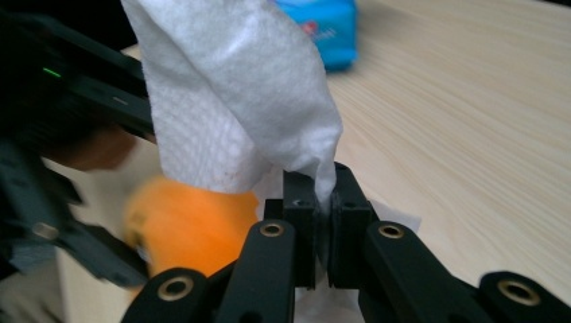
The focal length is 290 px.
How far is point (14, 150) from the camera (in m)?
0.124
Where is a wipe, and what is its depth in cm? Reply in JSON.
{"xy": [247, 119], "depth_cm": 8.2}
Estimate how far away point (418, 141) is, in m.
0.255
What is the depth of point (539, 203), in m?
0.205
